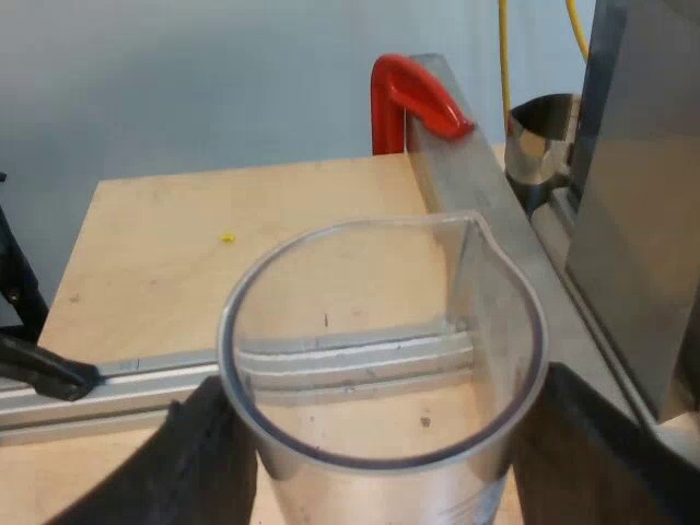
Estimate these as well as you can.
The z-distance from the camera to the table at pixel (164, 252) is 50.3 centimeters.
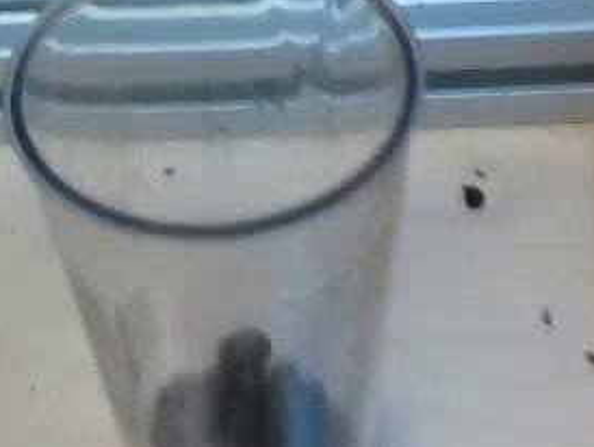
The z-distance from the camera to the spot at (228, 424) is 18.6 centimeters.
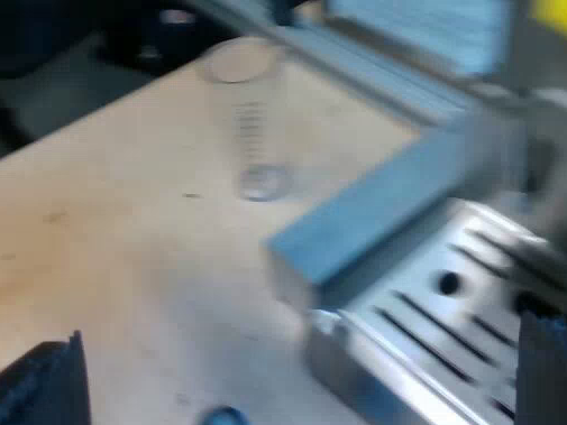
The z-distance from the camera to the spot at (529, 190) is 36.7 centimeters.
